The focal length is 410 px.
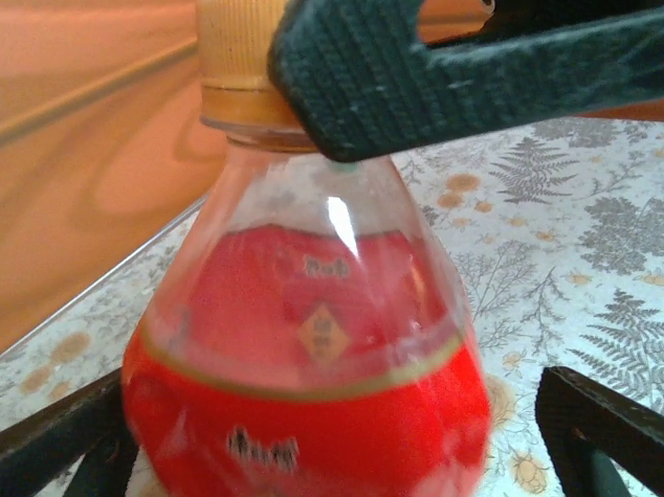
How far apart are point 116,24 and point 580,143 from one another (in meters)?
0.59

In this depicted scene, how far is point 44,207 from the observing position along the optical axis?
18.65 inches

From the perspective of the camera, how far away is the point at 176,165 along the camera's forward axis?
602mm

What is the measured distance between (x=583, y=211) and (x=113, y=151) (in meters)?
0.56

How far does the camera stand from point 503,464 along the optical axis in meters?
0.26

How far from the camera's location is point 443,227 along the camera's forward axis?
0.45 m

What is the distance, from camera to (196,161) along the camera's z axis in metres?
0.63

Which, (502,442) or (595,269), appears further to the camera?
(595,269)

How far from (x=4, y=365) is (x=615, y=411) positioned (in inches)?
21.12

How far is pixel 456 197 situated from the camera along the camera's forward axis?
48.8 centimetres

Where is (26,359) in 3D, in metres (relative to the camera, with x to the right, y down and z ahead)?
(-0.321, 0.117, 0.426)

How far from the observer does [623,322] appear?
12.55 inches

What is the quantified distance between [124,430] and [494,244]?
1.287ft

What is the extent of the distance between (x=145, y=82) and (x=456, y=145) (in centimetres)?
43.0

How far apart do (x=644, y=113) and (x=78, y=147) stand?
0.73 m

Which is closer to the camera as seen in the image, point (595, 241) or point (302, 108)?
point (302, 108)

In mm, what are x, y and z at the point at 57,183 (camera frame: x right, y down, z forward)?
(-325, -77, 479)

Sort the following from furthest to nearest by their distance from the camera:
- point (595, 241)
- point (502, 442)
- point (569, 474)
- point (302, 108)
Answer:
point (595, 241) → point (502, 442) → point (569, 474) → point (302, 108)

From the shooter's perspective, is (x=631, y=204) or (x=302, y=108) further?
(x=631, y=204)

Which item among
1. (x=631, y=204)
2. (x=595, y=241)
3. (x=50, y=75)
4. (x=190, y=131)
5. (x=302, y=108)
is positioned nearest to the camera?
(x=302, y=108)

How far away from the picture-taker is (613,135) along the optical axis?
0.52 metres

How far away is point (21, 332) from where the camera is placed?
0.48 metres

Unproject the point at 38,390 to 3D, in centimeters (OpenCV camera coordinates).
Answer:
(-28.2, 13.6, 38.9)
